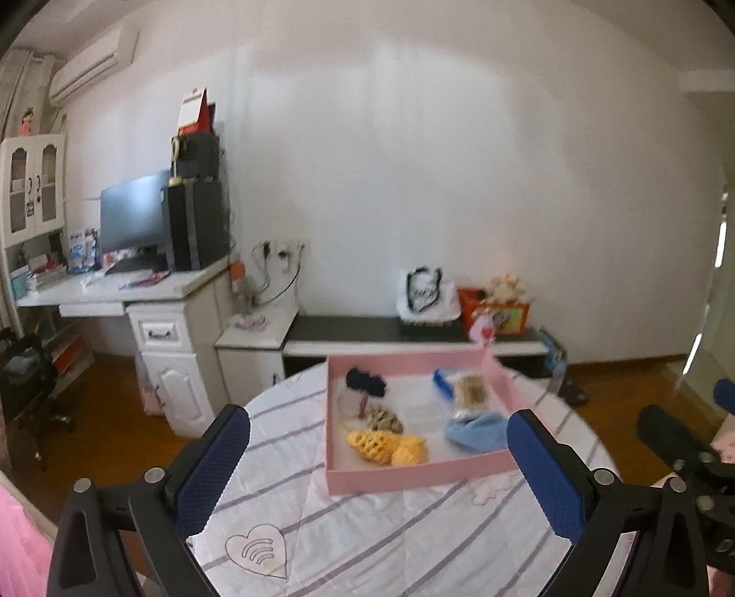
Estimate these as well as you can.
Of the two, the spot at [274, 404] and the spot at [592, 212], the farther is the spot at [592, 212].
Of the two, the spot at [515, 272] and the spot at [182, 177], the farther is the spot at [515, 272].
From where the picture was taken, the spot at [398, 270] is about 1.8 m away.
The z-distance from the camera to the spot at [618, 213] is 1.6 m.
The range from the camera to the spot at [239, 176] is 1.6 m.
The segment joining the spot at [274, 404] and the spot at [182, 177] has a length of 1.4 m.
